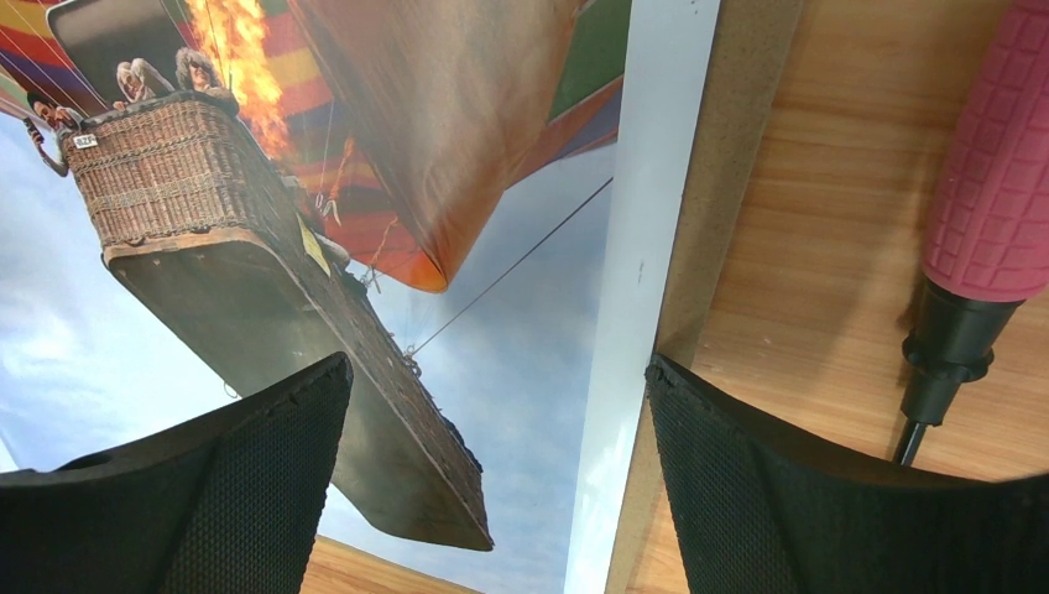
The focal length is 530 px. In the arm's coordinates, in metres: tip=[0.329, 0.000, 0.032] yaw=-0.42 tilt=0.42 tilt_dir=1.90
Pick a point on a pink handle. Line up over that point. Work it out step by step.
Pink handle: pixel (985, 260)
Going straight down, the gripper lands at: (514, 334)
Error right in the picture ≈ 0.099 m
Error up in the picture ≈ 0.048 m
Picture right, in the arm's axes = (cos(yaw), sin(yaw)) = (cos(-0.42), sin(-0.42)) = (0.913, -0.408)
Picture up, in the arm's axes = (-sin(yaw), cos(yaw)) = (0.408, 0.913)
Move = error right × picture right + error up × picture up = 0.099 × (0.913, -0.408) + 0.048 × (0.408, 0.913) = (0.110, 0.003) m
New position = tip + move = (0.329, 0.000) + (0.110, 0.003) = (0.439, 0.003) m
Length of the move = √(0.110² + 0.003²) = 0.110 m
Lined up to begin with (within 0.02 m)? 0.110 ≥ 0.02, so no
